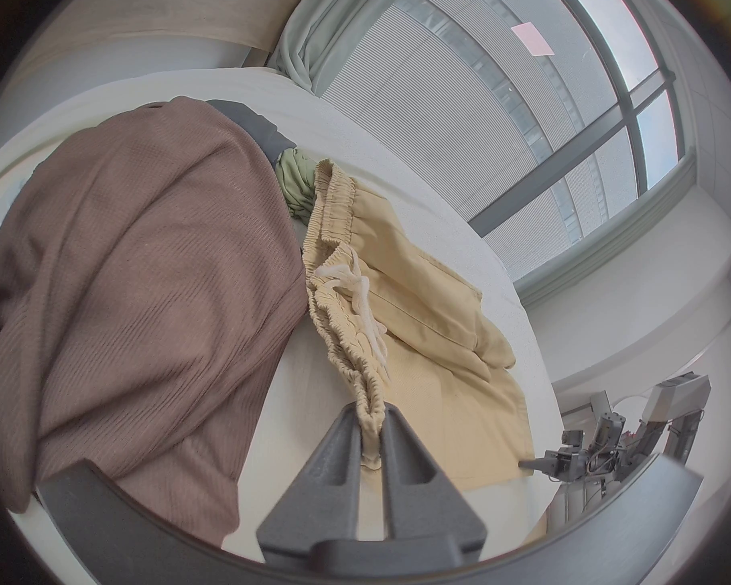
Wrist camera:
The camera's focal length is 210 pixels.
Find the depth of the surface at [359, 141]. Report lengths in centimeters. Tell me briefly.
Close to 61 cm.
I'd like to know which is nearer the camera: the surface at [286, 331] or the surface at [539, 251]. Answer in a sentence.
It looks like the surface at [286, 331] is nearer.
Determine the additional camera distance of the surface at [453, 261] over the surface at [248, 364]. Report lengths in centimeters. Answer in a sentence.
The gap is 42 cm.
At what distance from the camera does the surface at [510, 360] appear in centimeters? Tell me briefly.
Approximately 29 cm.
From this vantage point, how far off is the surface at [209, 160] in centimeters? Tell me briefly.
13 cm, roughly.
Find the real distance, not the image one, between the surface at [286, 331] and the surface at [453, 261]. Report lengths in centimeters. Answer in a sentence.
They're about 50 cm apart.
